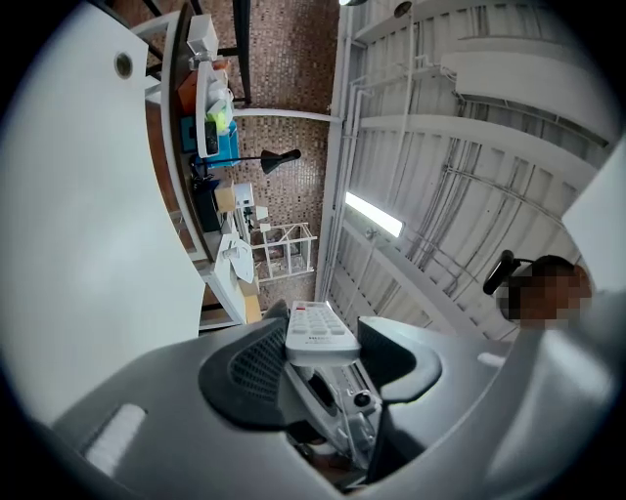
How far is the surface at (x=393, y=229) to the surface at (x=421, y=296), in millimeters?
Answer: approx. 943 millimeters
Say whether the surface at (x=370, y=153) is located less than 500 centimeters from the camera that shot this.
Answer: yes
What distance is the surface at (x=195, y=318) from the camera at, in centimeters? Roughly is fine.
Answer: approx. 37 centimeters
